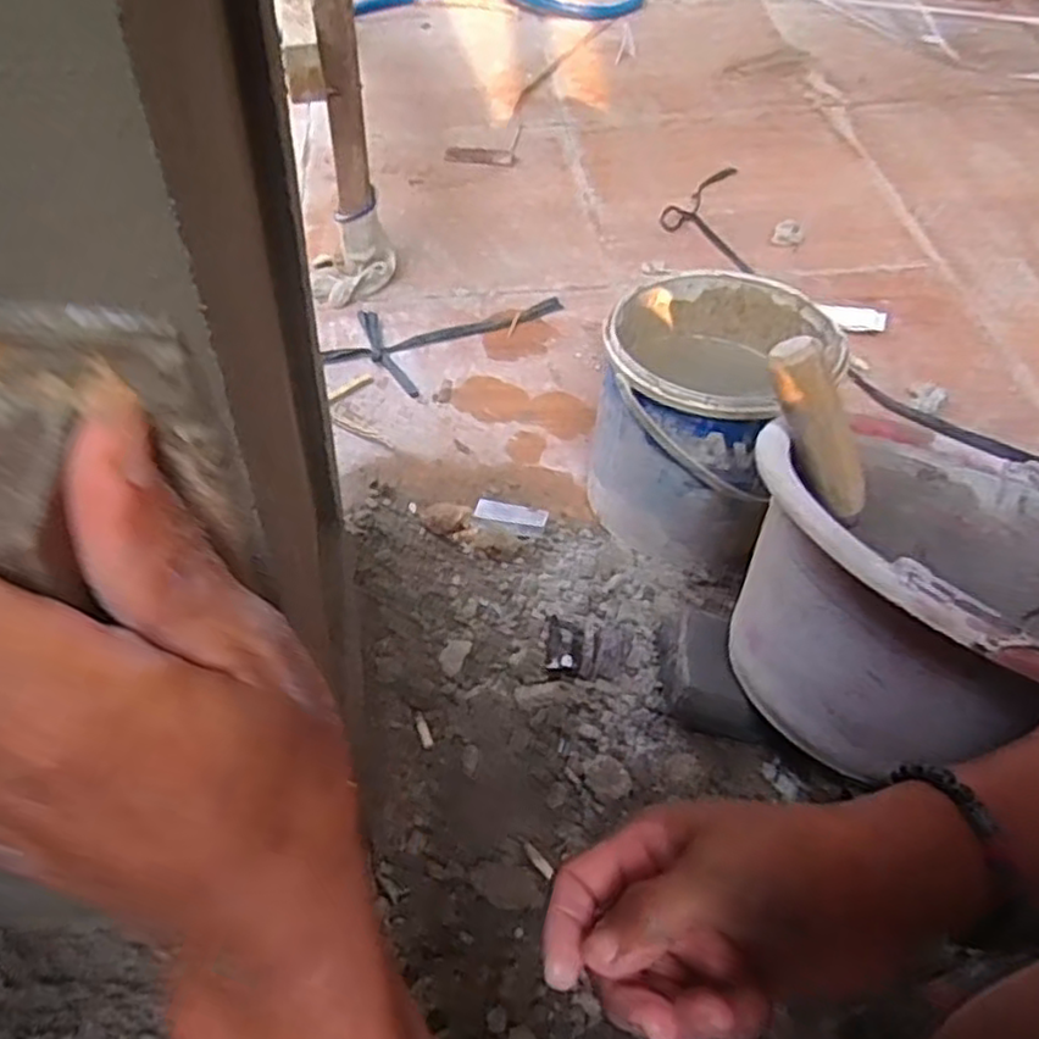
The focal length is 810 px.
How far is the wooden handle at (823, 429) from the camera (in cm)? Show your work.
Opposite edges: (791, 337), (848, 525)
Physical size ≈ 12.4 cm
Apparent size = √((848 - 791)² + (525 - 337)²) = 196 px
Depth = focal length × physical size / apparent size = 810 × 12.4 / 196 = 51.2 cm
